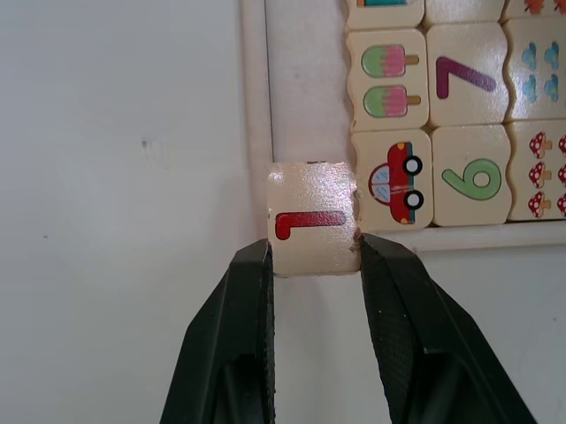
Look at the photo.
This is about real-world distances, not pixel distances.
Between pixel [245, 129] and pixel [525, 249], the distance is 0.114 m.
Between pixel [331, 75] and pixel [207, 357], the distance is 0.104 m.
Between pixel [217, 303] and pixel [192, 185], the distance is 0.068 m.
